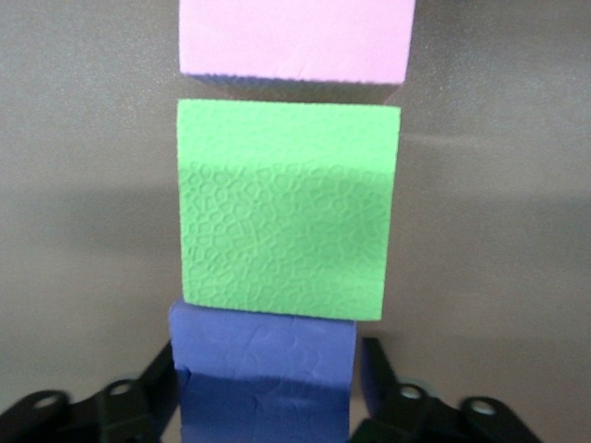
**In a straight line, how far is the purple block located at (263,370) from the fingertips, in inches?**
2.2 inches

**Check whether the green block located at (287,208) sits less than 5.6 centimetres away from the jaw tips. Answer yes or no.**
no

